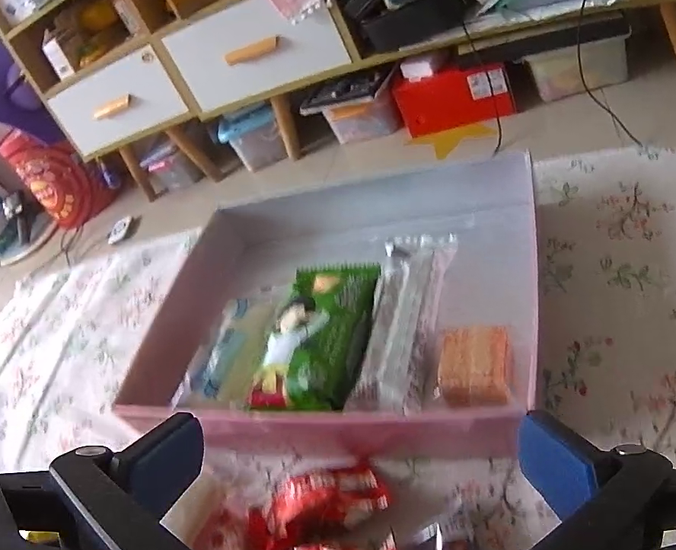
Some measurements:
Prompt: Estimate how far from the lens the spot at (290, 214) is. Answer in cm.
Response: The camera is 44.1 centimeters from the spot at (290, 214).

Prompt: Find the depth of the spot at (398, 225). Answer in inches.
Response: The depth is 16.4 inches.

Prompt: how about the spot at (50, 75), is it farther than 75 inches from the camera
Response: No.

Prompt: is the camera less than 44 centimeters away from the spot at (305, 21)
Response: No.

